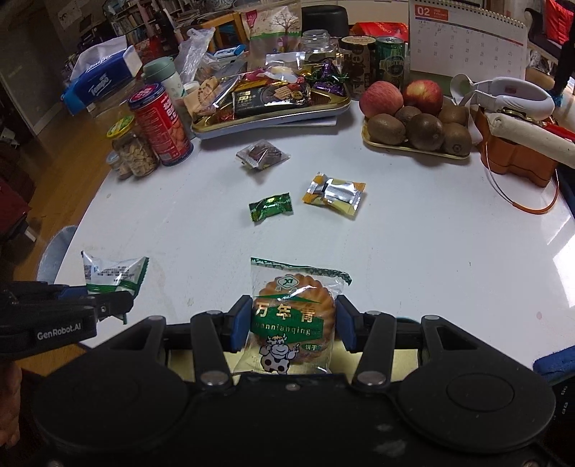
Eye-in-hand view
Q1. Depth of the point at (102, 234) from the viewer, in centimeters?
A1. About 42.1 centimeters.

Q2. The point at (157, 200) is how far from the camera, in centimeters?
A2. About 43.7 centimeters.

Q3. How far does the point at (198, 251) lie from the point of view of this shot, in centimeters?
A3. About 35.9 centimeters.

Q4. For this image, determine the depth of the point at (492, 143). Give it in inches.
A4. About 12.8 inches.

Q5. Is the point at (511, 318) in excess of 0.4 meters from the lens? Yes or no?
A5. No.

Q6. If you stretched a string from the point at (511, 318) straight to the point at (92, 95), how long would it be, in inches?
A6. About 30.4 inches.

